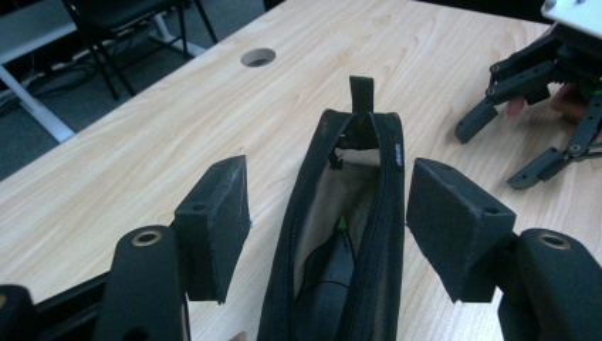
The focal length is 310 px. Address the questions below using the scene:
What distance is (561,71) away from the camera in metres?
0.24

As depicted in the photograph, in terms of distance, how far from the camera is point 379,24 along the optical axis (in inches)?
17.78

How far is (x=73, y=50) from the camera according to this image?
193.6cm

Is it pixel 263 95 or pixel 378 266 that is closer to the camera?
pixel 378 266

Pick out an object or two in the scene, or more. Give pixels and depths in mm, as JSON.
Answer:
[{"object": "pouch", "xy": [381, 213], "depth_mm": 170}]

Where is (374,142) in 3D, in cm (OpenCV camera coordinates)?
(6.1, -2.2, 25.2)

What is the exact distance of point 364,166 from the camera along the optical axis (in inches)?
10.49

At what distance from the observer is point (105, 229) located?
0.27m

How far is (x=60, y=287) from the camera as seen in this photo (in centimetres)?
24.2

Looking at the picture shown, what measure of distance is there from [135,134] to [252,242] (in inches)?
8.23

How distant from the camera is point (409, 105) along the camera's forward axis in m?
0.33

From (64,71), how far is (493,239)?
7.839 ft

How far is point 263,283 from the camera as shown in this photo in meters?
0.23

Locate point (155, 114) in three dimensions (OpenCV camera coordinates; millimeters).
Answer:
(-175, -68, 373)

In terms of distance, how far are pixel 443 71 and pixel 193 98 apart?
30.6 centimetres

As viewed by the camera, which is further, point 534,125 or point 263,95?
point 263,95

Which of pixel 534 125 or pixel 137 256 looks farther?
pixel 534 125

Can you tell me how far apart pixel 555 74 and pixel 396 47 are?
0.20 meters
